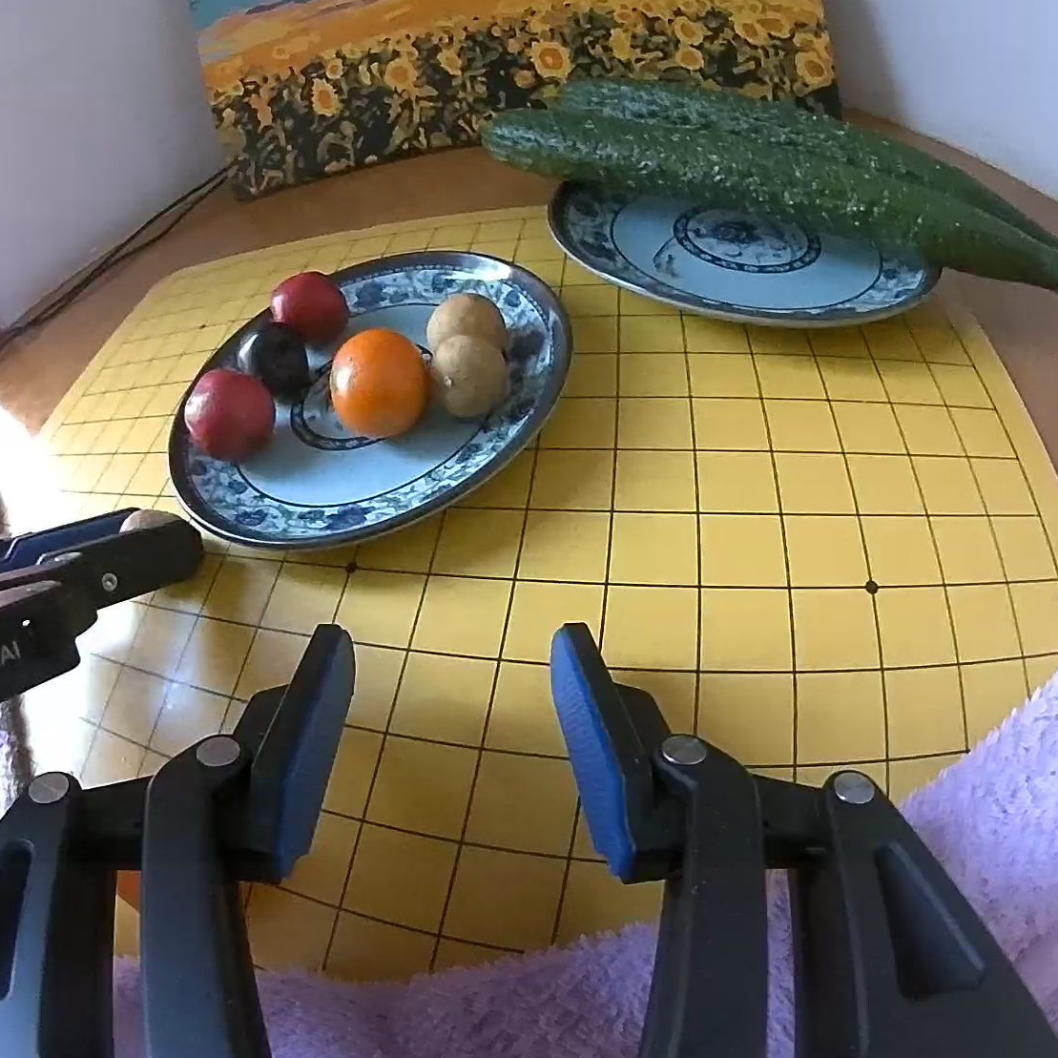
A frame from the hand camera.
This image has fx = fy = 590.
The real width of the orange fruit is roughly 30 millimetres.
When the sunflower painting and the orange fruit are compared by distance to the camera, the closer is the orange fruit.
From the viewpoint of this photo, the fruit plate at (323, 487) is 181 millimetres away.
